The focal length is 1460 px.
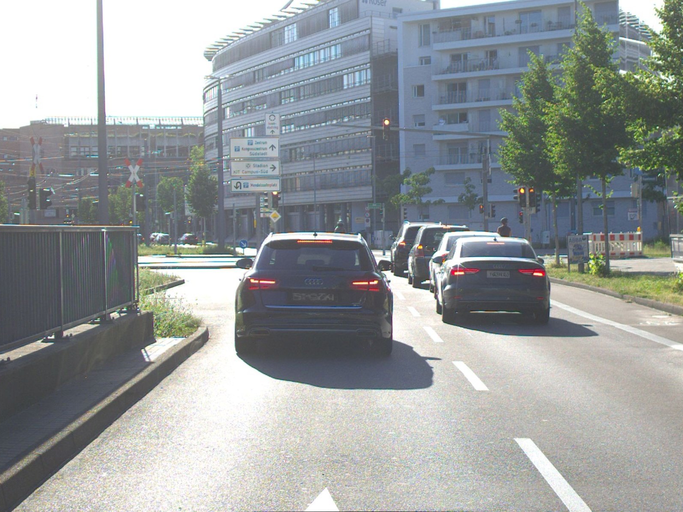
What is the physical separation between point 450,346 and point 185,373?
5.10m

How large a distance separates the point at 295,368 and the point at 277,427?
4517mm

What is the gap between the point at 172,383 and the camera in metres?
14.1

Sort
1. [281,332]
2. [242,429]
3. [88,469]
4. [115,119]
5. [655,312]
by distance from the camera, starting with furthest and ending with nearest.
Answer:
[115,119] → [655,312] → [281,332] → [242,429] → [88,469]

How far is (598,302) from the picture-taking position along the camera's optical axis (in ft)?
102

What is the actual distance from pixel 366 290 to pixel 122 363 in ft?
9.36

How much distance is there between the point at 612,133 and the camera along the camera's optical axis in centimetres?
3991

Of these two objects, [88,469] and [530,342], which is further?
[530,342]

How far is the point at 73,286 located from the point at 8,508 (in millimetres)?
5688

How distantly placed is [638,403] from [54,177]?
41666 millimetres

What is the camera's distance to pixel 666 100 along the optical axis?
29.6 m

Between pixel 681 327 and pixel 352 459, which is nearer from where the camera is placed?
pixel 352 459

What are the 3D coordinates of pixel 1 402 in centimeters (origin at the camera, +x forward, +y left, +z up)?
(977, 227, -97)

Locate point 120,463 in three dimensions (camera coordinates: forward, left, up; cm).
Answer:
(948, 143, -133)

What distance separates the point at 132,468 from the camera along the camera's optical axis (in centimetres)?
927

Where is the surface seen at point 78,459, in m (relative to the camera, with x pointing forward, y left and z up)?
(9.43, 1.69, -1.30)

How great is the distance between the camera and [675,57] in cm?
3031

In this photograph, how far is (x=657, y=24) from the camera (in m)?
30.4

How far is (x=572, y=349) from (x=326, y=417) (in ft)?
25.7

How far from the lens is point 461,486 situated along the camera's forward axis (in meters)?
8.85

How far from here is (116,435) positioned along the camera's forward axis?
10.7m

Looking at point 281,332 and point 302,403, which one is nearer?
point 302,403

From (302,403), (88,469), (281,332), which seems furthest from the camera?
(281,332)
